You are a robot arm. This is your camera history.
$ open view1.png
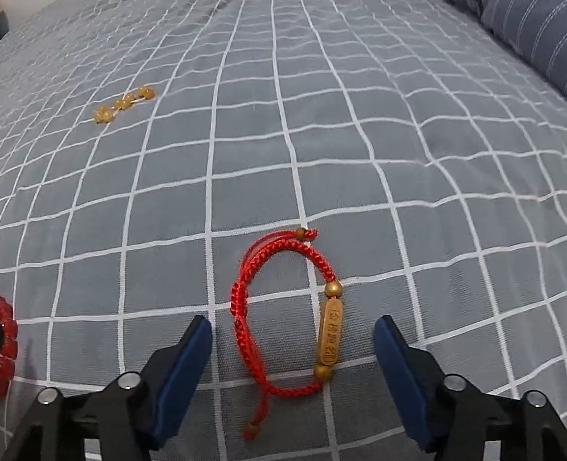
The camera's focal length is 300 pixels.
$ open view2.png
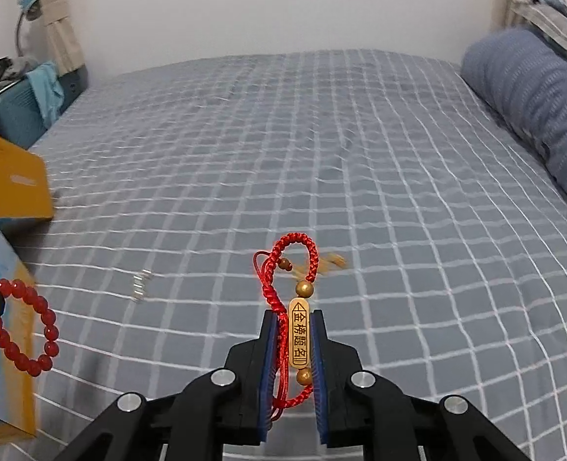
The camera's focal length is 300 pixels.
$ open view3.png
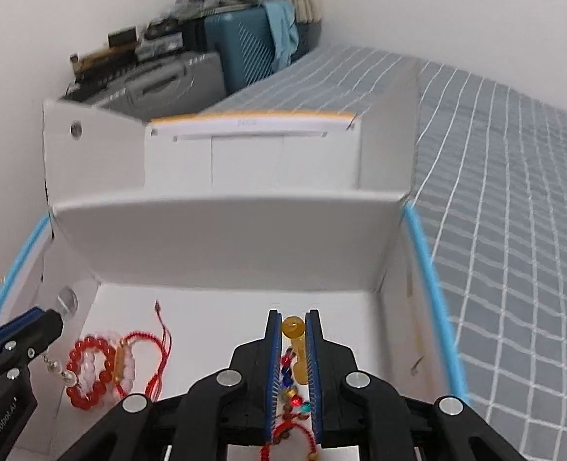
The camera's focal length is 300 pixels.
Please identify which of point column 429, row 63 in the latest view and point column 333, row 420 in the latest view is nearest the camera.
point column 333, row 420 in the latest view
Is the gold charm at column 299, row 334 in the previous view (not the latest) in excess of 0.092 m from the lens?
Yes
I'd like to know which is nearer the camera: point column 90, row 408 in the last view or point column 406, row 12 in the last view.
point column 90, row 408 in the last view
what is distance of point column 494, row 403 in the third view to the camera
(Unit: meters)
0.189
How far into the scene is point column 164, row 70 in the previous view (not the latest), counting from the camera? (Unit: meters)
0.948
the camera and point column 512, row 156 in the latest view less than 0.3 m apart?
No
